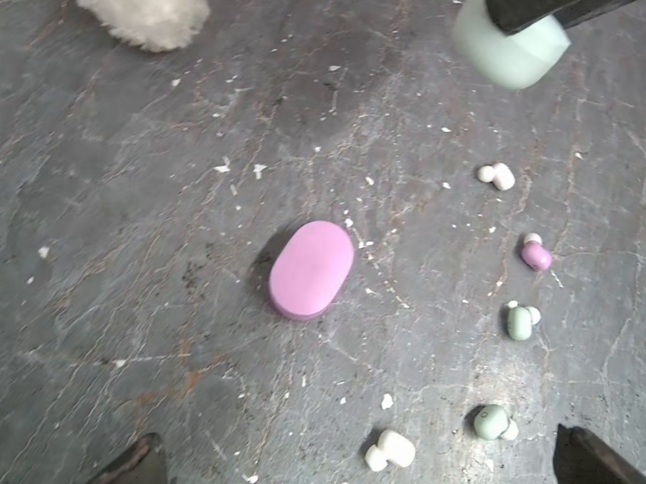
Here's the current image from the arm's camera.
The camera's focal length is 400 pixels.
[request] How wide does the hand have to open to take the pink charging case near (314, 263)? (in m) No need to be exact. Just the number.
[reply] 0.04
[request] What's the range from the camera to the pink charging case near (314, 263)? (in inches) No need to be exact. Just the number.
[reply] 10
